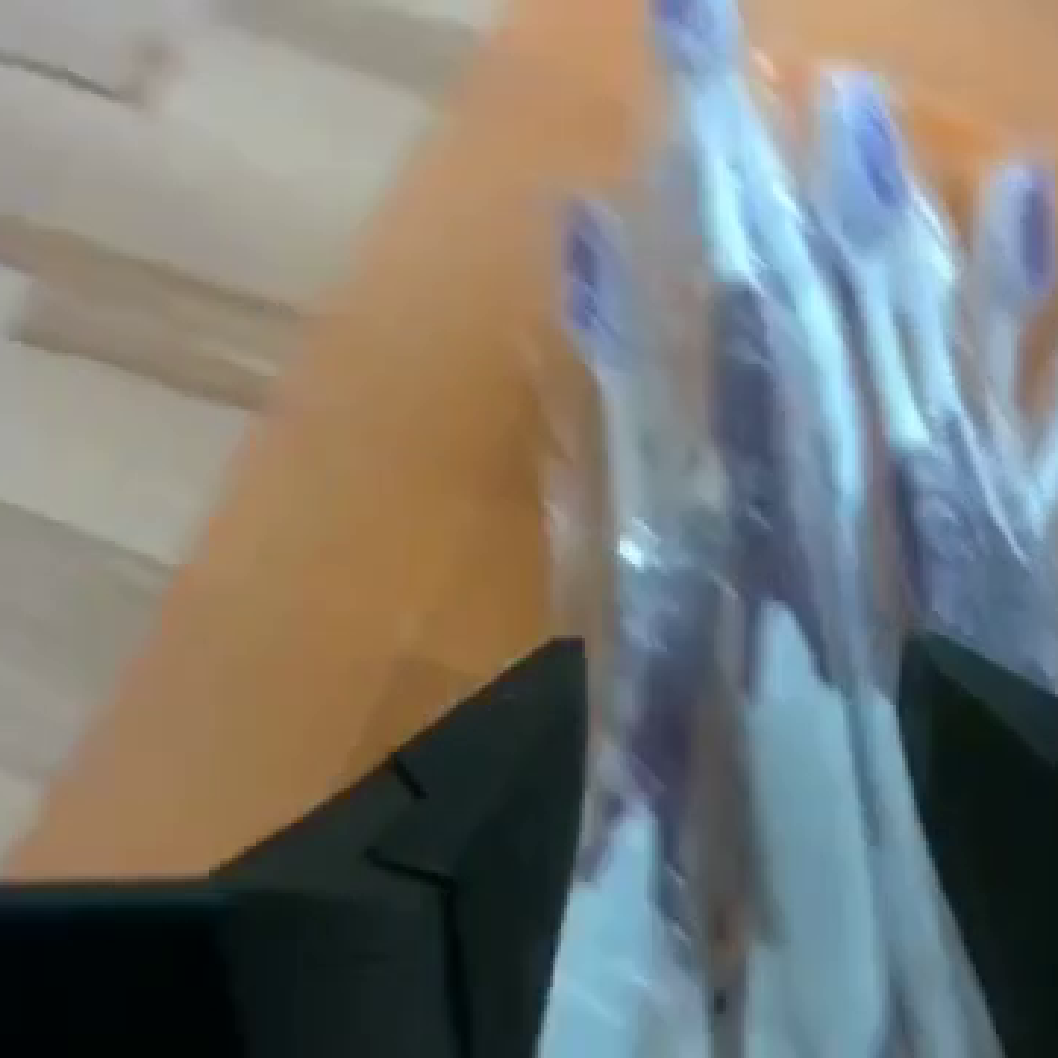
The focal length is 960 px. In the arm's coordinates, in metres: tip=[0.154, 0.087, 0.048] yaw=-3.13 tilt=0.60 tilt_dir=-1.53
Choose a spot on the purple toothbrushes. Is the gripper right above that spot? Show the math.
Purple toothbrushes: pixel (750, 383)
Where the gripper would land: (760, 691)
Error right in the picture ~ -0.002 m
Error up in the picture ~ 0.041 m
Picture right, in the arm's axes = (cos(yaw), sin(yaw)) = (cos(-3.13), sin(-3.13)) = (-1.000, -0.012)
Picture up, in the arm's axes = (-sin(yaw), cos(yaw)) = (0.012, -1.000)
Move = error right * picture right + error up * picture up = -0.002 * (-1.000, -0.012) + 0.041 * (0.012, -1.000) = (0.002, -0.041) m
Target = tip + move = (0.154, 0.087) + (0.002, -0.041) = (0.156, 0.046) m
Distance to move = sqrt(0.002**2 + (-0.041)**2) = 0.041 m
Lined up (within 0.02 m)? 0.041 >= 0.02, so no
